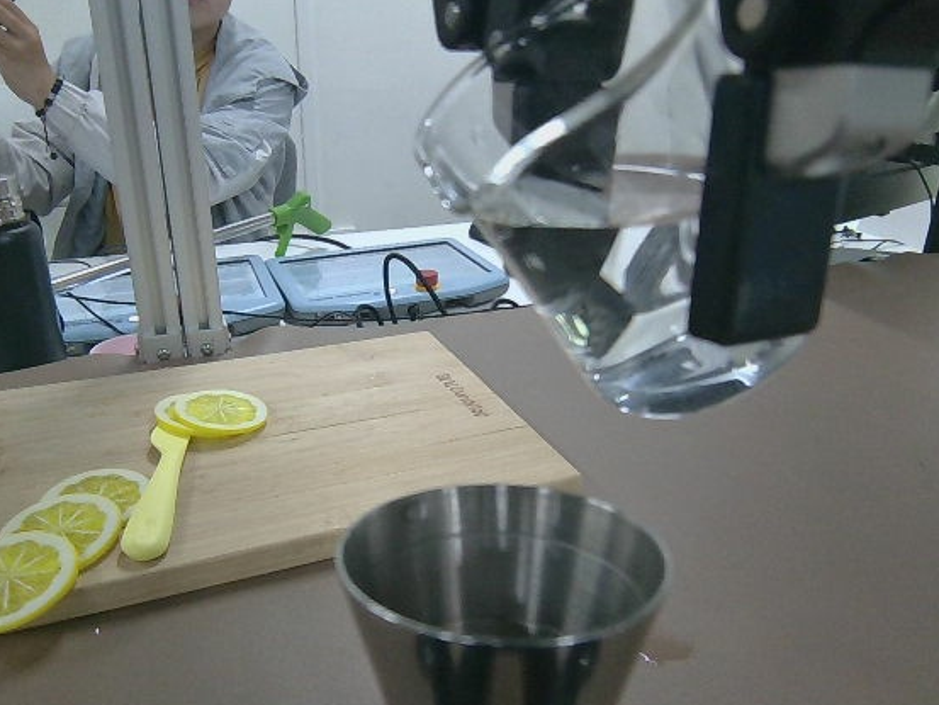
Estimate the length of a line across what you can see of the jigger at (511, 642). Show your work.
Real size ≈ 5.6 cm
Edges: (364, 642), (640, 642)
Apparent size = 640 - 364 = 276 px
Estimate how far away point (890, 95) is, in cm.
9.5
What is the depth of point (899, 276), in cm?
84.9
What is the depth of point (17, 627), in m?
0.354
